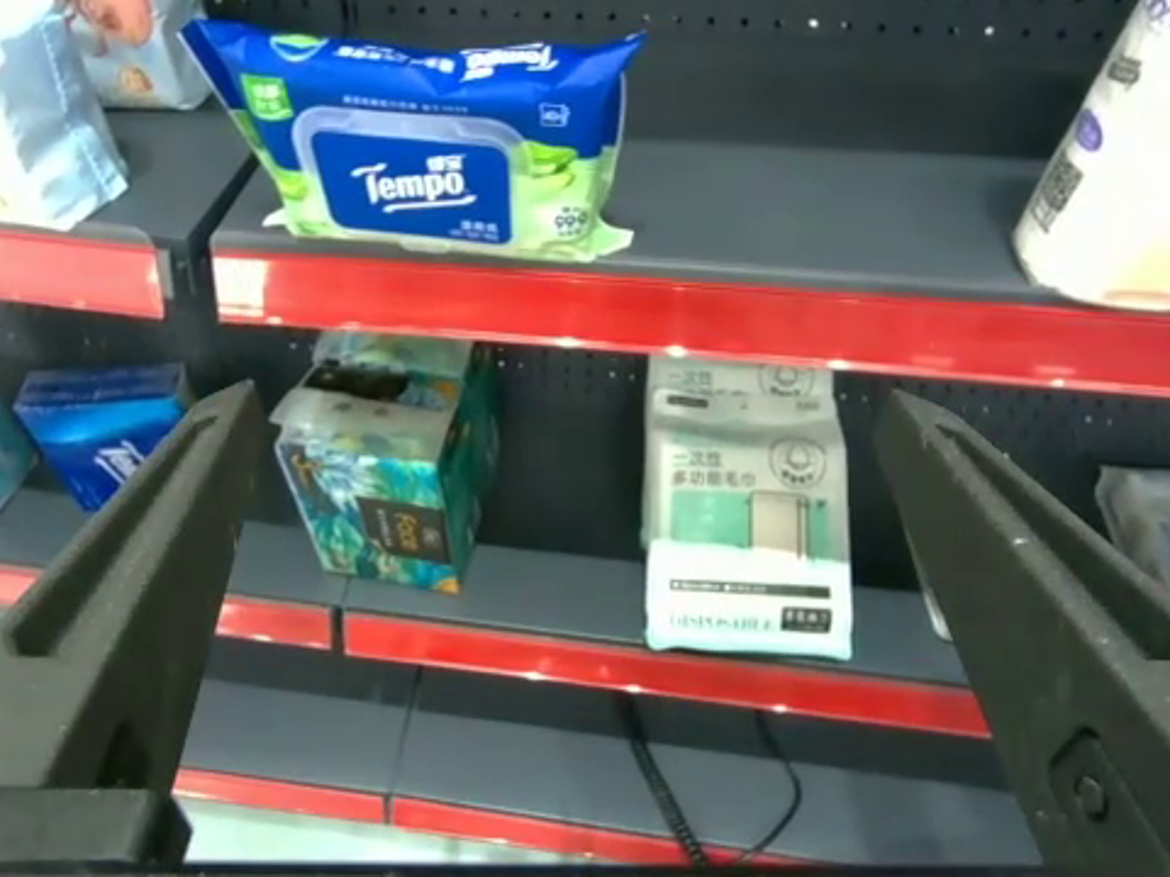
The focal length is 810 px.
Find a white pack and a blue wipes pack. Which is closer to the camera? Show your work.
White pack: pixel (747, 451), depth ≈ 69.1 cm
Blue wipes pack: pixel (432, 149), depth ≈ 35.3 cm
Depths: 35.3 < 69.1
Answer: blue wipes pack
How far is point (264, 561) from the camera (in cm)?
72.1
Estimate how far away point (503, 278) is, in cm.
40.4
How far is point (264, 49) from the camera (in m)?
0.342
